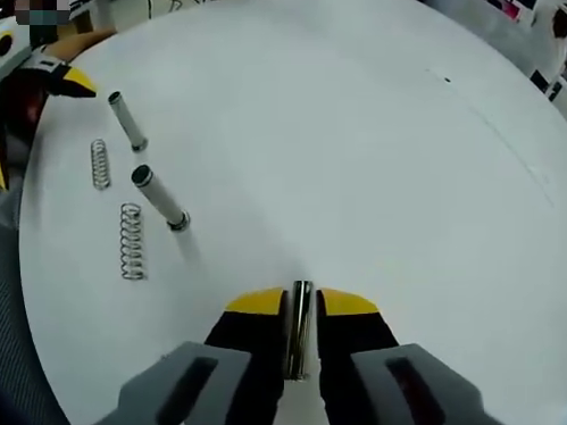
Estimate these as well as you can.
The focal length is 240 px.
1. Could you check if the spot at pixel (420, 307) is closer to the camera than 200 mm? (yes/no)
yes
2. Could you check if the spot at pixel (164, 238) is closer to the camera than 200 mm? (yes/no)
yes
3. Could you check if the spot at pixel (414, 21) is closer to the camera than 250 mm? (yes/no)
no
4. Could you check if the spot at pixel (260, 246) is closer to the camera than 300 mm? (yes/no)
yes
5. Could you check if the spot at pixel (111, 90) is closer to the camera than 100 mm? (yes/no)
no
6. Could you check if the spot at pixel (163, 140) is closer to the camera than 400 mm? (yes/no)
yes
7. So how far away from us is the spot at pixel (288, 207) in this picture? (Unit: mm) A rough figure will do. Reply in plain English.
The depth at the spot at pixel (288, 207) is 163 mm.
